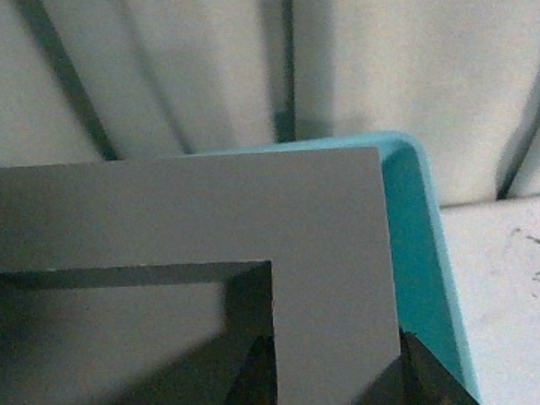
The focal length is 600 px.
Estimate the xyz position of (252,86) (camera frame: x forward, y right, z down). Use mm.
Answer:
(247, -7, -48)

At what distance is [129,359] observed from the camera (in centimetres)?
10.4

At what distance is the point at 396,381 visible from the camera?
0.294ft

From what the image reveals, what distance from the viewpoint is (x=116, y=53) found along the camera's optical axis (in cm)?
22.4

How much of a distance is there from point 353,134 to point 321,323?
184mm

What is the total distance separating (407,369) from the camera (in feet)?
0.297

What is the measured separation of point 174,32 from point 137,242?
0.437 ft

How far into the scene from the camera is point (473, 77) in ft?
0.837

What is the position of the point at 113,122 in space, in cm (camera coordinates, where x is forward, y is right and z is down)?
(26.0, -6.8, -3.5)

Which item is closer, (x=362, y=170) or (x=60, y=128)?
(x=362, y=170)

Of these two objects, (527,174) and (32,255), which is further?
(527,174)

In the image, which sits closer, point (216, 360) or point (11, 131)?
point (216, 360)

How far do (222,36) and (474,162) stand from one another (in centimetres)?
15.6

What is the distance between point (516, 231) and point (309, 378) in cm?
27.0

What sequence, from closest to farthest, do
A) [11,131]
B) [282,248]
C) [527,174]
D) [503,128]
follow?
[282,248]
[11,131]
[503,128]
[527,174]

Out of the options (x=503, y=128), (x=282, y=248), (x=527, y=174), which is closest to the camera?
(x=282, y=248)

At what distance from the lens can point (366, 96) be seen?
0.826 ft

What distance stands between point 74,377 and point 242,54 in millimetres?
157

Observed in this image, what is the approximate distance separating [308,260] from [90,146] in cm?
20.9

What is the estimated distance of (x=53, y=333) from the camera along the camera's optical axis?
105mm

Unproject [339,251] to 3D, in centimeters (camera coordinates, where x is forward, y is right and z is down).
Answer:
(9.7, 1.1, 0.8)

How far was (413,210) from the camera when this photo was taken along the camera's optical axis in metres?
0.233

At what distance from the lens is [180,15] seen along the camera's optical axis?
0.208 metres
